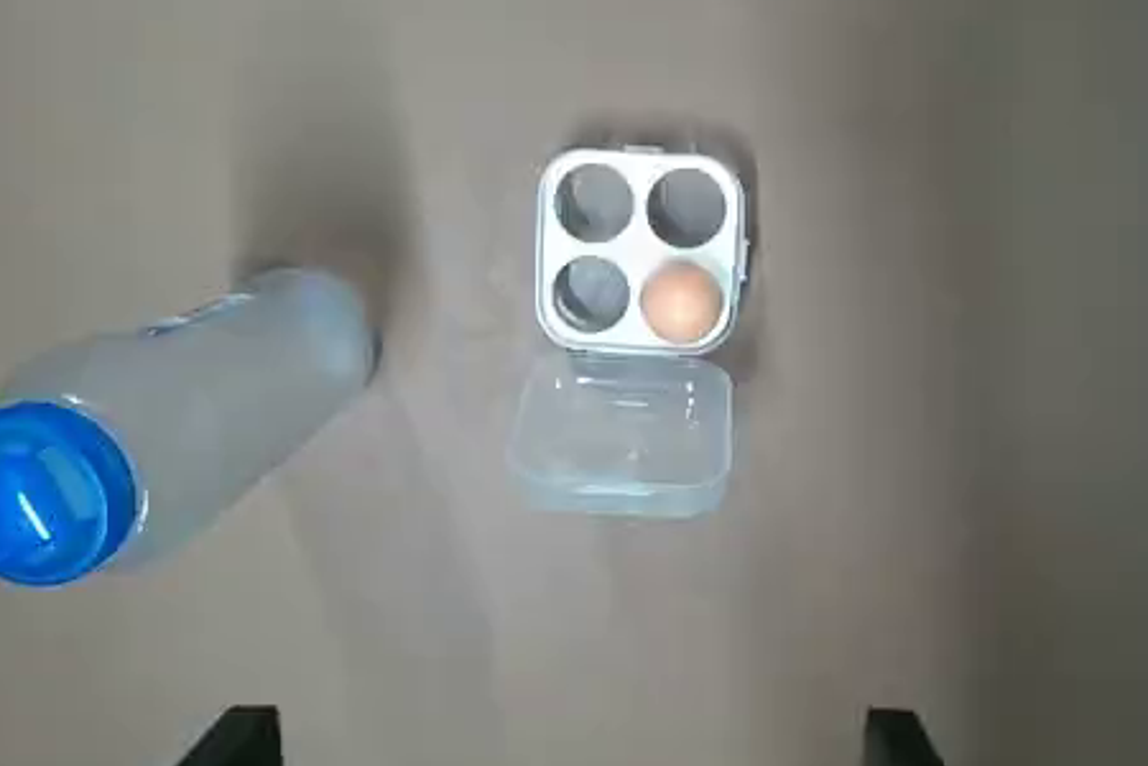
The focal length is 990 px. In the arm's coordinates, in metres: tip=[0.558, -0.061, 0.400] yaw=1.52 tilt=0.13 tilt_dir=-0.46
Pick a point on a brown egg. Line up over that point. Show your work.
Brown egg: pixel (682, 300)
Spot straight below the gripper: (663, 331)
Offset right in the picture ≈ 0.010 m
Offset up in the picture ≈ 0.017 m
Picture right, in the arm's axes = (cos(yaw), sin(yaw)) = (cos(1.52), sin(1.52)) = (0.051, 0.999)
Picture up, in the arm's axes = (-sin(yaw), cos(yaw)) = (-0.999, 0.051)
Move = offset right × picture right + offset up × picture up = 0.010 × (0.051, 0.999) + 0.017 × (-0.999, 0.051) = (-0.016, 0.011) m
Target = tip + move = (0.558, -0.061) + (-0.016, 0.011) = (0.542, -0.050) m
Distance to move = √((-0.016)² + 0.011²) = 0.019 m
Lined up to begin with (within 0.02 m)? 0.019 < 0.02, so yes
